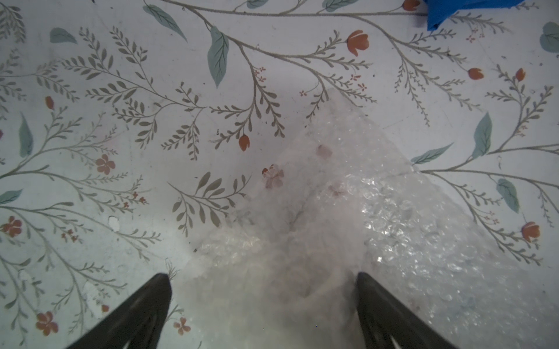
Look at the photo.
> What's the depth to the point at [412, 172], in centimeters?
12.8 centimeters
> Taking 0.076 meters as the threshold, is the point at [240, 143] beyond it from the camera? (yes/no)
Yes
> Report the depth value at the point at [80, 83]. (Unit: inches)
5.9 inches
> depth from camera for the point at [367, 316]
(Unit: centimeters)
8.4 centimeters
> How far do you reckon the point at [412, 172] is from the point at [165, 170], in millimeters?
171 millimeters
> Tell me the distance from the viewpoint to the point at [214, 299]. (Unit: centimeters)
14.1 centimeters
